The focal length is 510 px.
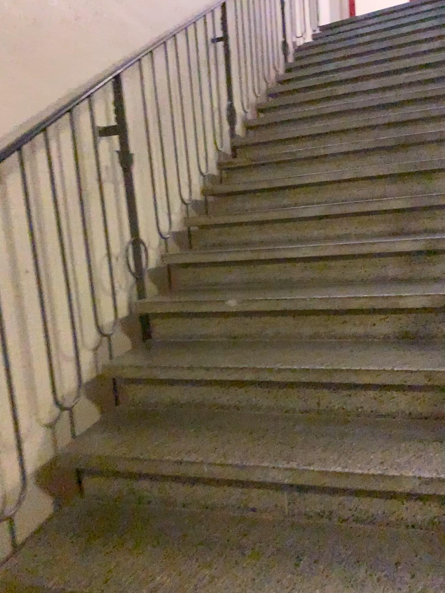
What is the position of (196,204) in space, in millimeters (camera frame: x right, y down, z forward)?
(-143, -513, 2824)

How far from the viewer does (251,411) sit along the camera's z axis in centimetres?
163

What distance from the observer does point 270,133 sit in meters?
3.42

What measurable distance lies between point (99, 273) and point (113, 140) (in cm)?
59

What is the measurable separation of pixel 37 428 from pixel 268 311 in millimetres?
917

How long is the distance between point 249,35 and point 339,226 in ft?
8.01

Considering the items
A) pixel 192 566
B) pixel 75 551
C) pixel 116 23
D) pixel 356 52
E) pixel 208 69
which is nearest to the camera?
pixel 192 566

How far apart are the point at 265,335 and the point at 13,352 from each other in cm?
87

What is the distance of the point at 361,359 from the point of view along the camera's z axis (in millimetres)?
1609

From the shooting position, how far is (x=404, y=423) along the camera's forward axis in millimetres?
1453

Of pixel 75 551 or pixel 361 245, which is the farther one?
pixel 361 245

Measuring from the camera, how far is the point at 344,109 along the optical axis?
3.41 meters

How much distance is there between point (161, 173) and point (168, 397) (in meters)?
1.26

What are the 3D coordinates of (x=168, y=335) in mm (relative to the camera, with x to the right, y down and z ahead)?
(-214, 154, 2003)

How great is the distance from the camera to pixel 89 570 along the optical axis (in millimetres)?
1191

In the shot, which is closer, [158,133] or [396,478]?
[396,478]

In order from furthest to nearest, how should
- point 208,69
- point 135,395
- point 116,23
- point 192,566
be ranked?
1. point 208,69
2. point 116,23
3. point 135,395
4. point 192,566

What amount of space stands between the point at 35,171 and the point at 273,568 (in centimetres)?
138

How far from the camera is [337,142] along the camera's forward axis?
300 centimetres

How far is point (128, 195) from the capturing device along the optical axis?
7.50 ft

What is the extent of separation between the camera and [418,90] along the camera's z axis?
11.0 ft

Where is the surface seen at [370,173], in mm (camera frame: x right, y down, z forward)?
(754, -625, 2577)

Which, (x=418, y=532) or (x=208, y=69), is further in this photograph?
(x=208, y=69)
